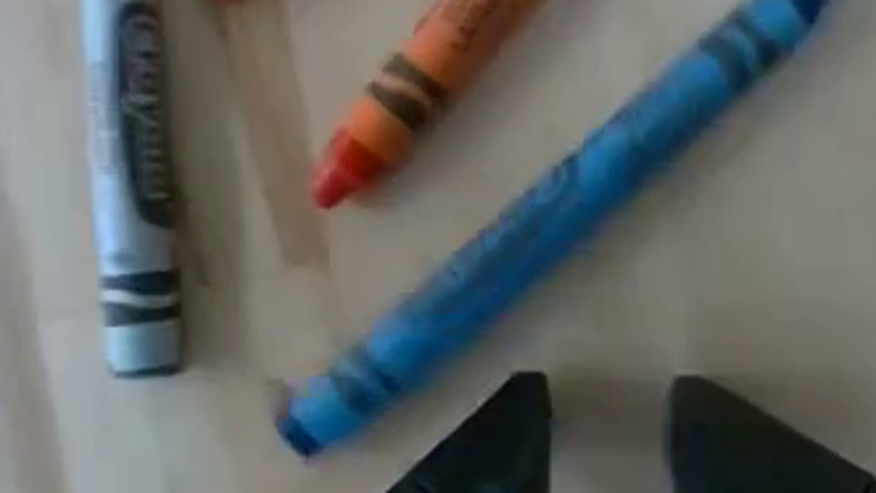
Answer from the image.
Operator: If I tell someone standing where the camera is to look right of the grey crayon at [138, 151] to find the blue crayon at [555, 217], is that correct advice?
[A] yes [B] no
Robot: A
Operator: If I put my fingers on the right side of the blue crayon at [555, 217], from the camera's view, are they between the blue crayon at [555, 217] and the grey crayon at [138, 151]?
[A] yes [B] no
Robot: B
